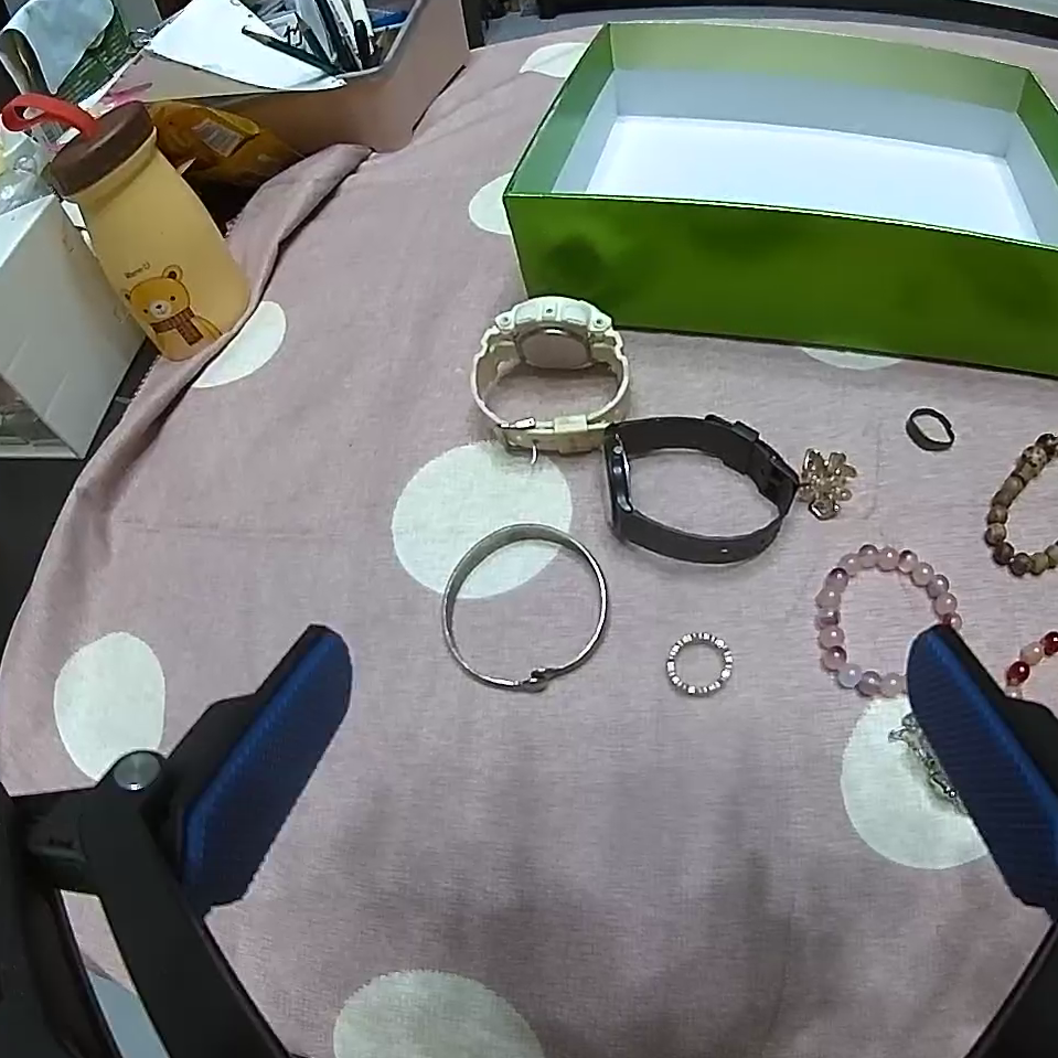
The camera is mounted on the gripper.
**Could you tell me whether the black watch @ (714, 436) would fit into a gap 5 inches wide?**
Yes.

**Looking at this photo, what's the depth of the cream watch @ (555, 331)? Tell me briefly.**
Estimated at 10.7 inches.

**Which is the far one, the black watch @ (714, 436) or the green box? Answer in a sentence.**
The green box sits farther back.

